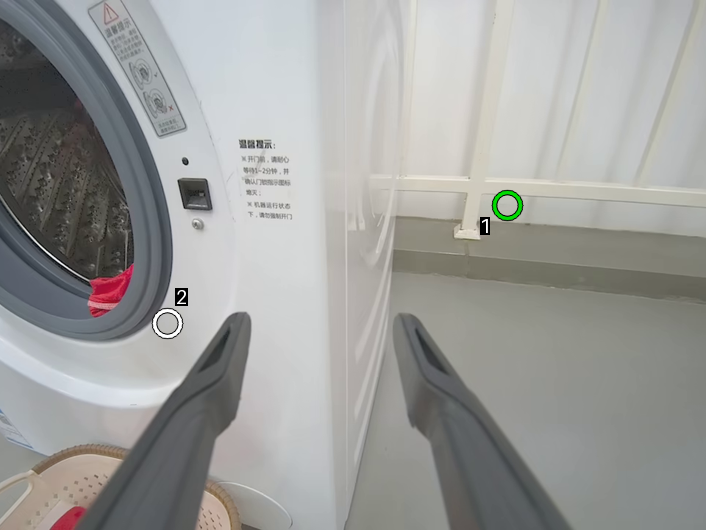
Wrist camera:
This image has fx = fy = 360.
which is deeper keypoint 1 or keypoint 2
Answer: That's keypoint 1.
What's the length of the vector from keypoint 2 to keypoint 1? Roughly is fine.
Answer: The distance is about 1176 mm.
